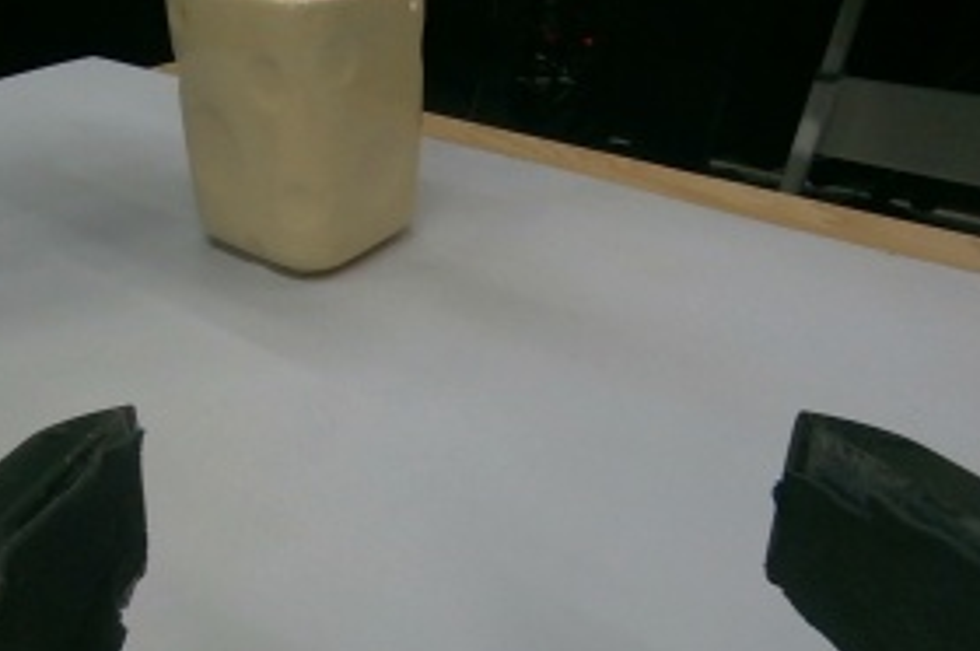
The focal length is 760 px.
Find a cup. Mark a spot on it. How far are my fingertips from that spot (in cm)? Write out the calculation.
Where the fingertips would meet: at (440, 453), depth ≈ 11.2 cm
Cup: at (299, 134), depth ≈ 28.7 cm
Forward = object depth - fingertip depth = 28.7 - 11.2 = 17.5 cm
Right of the fingertips ≈ -3.9 cm
Down from the fingertips ≈ -11.0 cm
Distance = √(forward² + right² + down²) = √(17.5² + (-3.9)² + (-11.0)²) = 21.0 cm
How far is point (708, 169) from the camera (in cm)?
160.4
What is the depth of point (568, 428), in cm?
25.1
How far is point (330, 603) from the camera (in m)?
0.196
